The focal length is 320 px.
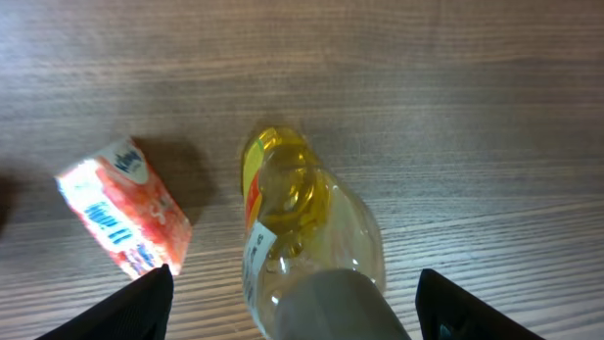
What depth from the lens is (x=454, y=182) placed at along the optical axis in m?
0.246

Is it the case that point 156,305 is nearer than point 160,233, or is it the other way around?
point 156,305

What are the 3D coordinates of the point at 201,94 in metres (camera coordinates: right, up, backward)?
(-0.062, 0.046, -0.194)

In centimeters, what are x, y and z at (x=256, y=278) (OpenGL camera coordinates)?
(-1.2, -3.0, -8.7)

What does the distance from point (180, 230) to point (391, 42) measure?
6.96 inches

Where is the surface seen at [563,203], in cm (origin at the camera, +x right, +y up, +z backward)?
(22.1, -2.8, -27.2)

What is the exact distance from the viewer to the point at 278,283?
82mm

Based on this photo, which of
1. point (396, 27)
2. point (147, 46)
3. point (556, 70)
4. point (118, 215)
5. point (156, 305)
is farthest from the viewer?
point (556, 70)

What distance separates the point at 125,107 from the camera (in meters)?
0.188

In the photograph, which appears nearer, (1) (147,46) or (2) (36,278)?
(1) (147,46)

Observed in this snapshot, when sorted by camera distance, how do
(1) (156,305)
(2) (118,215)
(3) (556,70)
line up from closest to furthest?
(1) (156,305) → (2) (118,215) → (3) (556,70)

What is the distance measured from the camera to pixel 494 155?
24.5 centimetres

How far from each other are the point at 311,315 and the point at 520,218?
26.9 centimetres

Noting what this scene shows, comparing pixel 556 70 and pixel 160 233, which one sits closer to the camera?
pixel 160 233

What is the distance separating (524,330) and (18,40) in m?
0.247

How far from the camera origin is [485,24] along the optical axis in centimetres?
21.4

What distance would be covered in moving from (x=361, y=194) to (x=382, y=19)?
0.389ft

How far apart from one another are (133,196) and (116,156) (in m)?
0.023

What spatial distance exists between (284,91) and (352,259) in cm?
13.9

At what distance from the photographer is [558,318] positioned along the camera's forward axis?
1.031 ft

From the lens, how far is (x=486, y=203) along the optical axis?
0.844ft

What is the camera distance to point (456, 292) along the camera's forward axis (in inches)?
3.01

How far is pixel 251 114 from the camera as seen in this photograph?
203mm
